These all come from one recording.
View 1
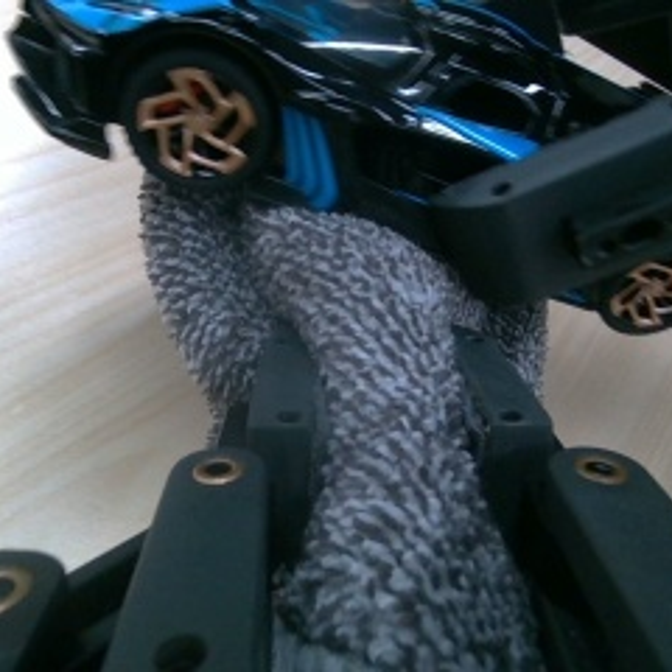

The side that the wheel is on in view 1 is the left.
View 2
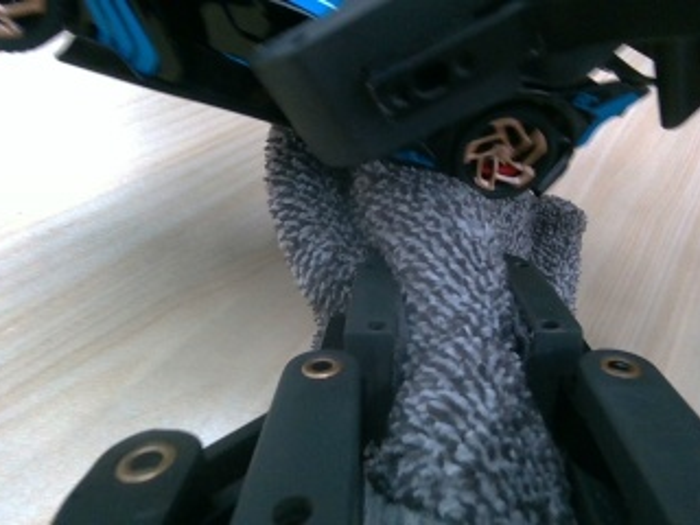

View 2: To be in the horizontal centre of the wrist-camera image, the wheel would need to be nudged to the left.
